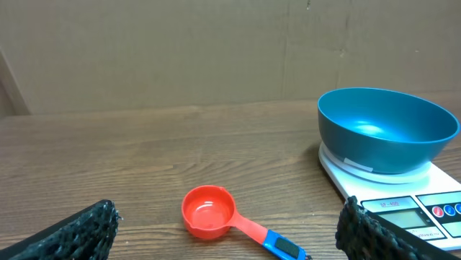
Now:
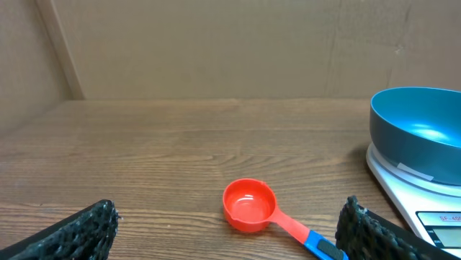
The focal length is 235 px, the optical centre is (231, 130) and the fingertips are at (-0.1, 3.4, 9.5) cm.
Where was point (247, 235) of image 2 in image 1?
[209, 242]
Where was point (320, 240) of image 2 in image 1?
[278, 239]
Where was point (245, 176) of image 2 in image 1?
[205, 183]
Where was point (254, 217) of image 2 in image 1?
[215, 223]
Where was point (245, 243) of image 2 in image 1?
[206, 251]
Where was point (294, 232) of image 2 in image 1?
[253, 233]
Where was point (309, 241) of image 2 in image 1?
[267, 241]
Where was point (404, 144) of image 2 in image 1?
[347, 141]
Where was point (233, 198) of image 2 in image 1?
[193, 207]
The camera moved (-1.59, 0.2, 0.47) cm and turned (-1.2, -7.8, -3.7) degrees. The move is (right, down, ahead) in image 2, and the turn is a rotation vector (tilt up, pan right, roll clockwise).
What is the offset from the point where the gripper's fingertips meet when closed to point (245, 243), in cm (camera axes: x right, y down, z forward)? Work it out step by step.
Same point in image 1: (206, 251)
Lens distortion: small
Without the rotation = (206, 251) rotated by (1.2, 7.8, 3.7) degrees = (231, 243)
Shift in x = 231 - 245 = -14 px
Pixels from centre = 231 - 231 = 0 px
Depth = (focal length · move right - pixels from centre · move ahead) / shift = (235 · (-1.59) - 0 · 0.47) / (-14) = (-373.65 - 0) / (-14) = -373.65 / (-14) = 26.7 cm
Right of the camera = (x - centre x) · depth / focal length = (245 - 231) · 26.7 / 235 = 1.6 cm
Down from the camera = (y - centre y) · depth / focal length = (243 - 130) · 26.7 / 235 = 12.8 cm
Offset = (right, down, depth) - fingertips = (1.6, 12.8, 26.7) - (-0.1, 3.4, 9.5) = (1.7, 9.4, 17.2) cm
Is that point where the fingertips would close? no
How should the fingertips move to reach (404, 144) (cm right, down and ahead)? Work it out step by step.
Same point in image 1: (347, 141)
Lens distortion: small, but there's too little parallax to triangulate reliably
Depth by eye ≈ 26.5 cm
Right of the camera ≈ 19.8 cm
Down from the camera ≈ 1.6 cm
Offset = (right, down, depth) - fingertips = (19.8, 1.6, 26.5) - (-0.1, 3.4, 9.5) = (19.9, -1.8, 17.0) cm
Is that point where the fingertips would close? no
